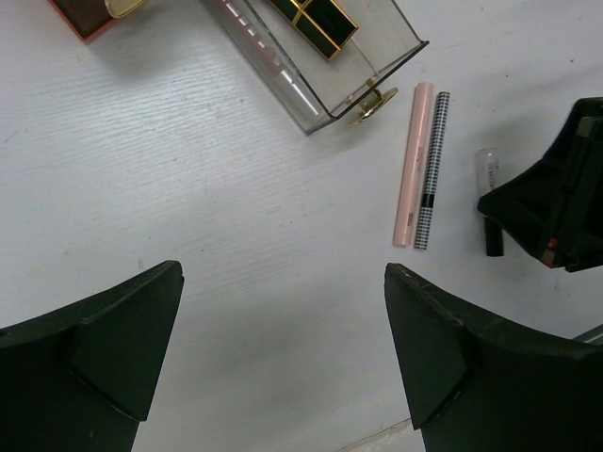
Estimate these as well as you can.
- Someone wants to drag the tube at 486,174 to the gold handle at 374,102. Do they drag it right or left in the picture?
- left
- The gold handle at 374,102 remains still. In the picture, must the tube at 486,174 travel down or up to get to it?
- up
